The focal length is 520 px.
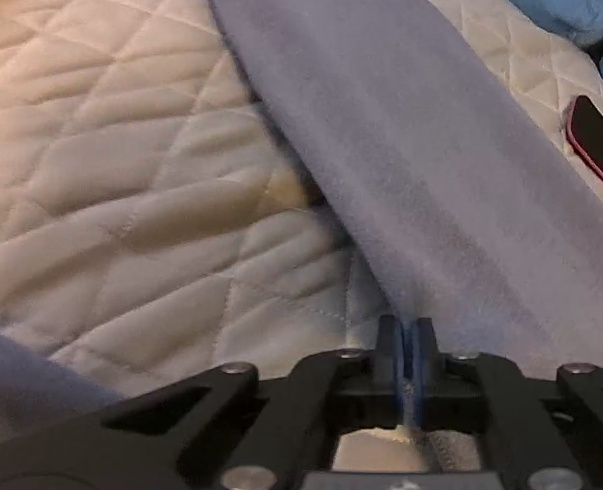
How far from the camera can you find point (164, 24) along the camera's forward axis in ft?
0.82

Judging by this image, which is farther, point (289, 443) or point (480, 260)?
point (480, 260)

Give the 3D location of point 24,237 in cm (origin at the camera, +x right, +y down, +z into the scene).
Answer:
(-10.0, -0.1, 16.9)

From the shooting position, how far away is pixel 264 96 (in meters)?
0.24

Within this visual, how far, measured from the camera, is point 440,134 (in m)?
0.23

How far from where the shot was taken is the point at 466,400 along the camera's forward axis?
0.289 feet

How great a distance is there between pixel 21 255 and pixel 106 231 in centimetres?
3.4

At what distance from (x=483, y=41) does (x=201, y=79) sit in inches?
8.50

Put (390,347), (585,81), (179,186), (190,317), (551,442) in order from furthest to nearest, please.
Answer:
1. (585,81)
2. (179,186)
3. (190,317)
4. (390,347)
5. (551,442)

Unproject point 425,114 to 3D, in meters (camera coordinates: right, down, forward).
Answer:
(0.059, -0.063, 0.241)

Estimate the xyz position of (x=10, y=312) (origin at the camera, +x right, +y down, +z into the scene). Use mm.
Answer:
(-98, 23, 155)

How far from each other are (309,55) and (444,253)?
0.12 metres

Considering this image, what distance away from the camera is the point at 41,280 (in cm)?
16.4

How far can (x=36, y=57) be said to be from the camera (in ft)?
0.69

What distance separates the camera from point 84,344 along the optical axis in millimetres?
159

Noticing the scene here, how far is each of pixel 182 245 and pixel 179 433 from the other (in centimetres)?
12.5

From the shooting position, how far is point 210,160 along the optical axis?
0.21 m

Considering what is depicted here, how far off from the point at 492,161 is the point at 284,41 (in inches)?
4.74

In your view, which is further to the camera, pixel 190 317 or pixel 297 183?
pixel 297 183

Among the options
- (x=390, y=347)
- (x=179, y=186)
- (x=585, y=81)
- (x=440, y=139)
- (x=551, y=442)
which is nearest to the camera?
(x=551, y=442)

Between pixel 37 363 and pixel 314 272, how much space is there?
109 mm

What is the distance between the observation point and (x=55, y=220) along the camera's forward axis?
17.7cm

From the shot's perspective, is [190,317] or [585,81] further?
[585,81]
